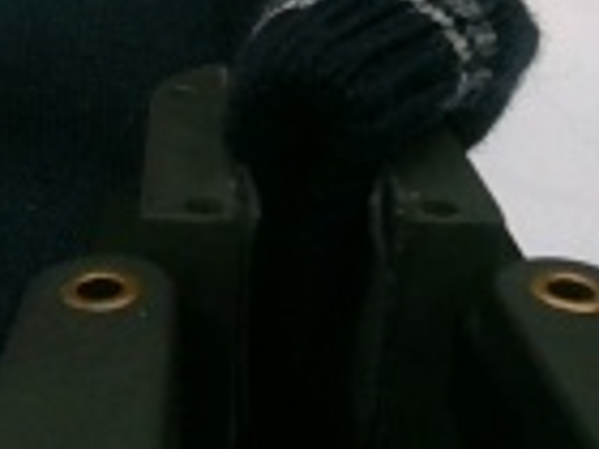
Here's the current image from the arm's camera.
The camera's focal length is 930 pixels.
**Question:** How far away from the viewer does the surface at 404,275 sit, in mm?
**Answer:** Approx. 83 millimeters.

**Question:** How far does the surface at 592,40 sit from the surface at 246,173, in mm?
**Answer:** Approx. 259 millimeters.

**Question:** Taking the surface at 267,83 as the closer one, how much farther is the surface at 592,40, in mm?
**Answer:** Approx. 228 millimeters.

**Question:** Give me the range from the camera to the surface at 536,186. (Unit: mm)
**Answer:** Approx. 269 millimeters.

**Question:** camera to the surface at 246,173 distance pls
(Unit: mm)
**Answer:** Approx. 88 millimeters.

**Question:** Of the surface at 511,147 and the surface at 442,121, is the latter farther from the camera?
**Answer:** No.

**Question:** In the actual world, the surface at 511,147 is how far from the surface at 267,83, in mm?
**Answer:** Approx. 199 millimeters.

